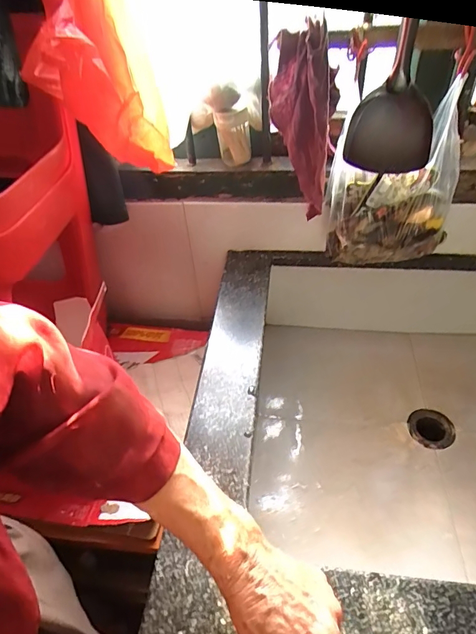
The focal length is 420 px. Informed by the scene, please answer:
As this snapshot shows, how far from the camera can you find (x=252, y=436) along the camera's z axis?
0.457 metres

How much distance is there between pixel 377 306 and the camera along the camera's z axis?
757mm

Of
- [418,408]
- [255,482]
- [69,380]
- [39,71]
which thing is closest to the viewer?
[69,380]

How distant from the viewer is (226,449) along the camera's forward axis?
44.8 cm

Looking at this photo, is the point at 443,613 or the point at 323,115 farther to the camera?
the point at 323,115

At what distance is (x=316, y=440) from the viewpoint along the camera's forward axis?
648 mm

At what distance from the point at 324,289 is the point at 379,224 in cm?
19.6

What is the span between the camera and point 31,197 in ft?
1.453

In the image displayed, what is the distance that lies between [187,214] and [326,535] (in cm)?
51.6

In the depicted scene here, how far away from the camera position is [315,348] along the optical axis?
0.758 meters

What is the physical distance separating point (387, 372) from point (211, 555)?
0.517 metres

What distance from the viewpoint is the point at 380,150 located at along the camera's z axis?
1.539ft

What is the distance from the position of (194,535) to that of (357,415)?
0.439m

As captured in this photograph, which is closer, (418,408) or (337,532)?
(337,532)

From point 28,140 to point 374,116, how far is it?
52.5 cm

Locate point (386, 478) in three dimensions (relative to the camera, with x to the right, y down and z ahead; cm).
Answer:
(21.1, 23.0, 59.6)

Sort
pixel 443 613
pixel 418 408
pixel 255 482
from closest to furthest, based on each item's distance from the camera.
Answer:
pixel 443 613, pixel 255 482, pixel 418 408

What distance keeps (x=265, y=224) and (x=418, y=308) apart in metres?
0.320

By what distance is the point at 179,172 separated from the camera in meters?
0.655

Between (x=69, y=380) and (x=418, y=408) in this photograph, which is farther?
(x=418, y=408)

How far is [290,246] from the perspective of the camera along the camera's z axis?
68.4cm

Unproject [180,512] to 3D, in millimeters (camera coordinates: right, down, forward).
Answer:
(-40, 137, 294)

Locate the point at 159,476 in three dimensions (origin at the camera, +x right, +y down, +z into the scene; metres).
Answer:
(-0.055, 0.112, 0.295)
